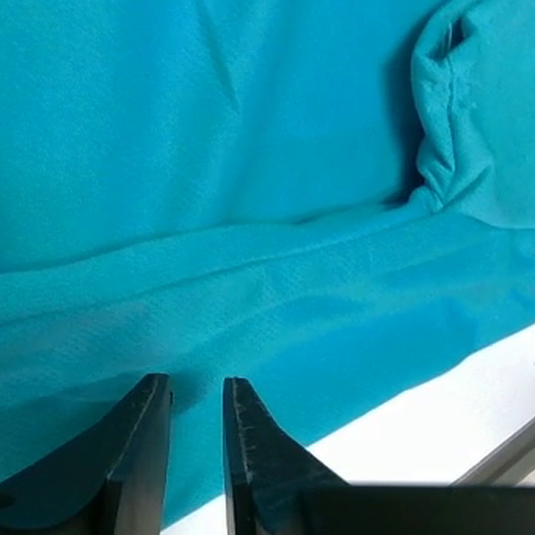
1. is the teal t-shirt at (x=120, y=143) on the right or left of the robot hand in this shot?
left
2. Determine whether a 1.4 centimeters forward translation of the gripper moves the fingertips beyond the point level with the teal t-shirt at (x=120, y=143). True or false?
false
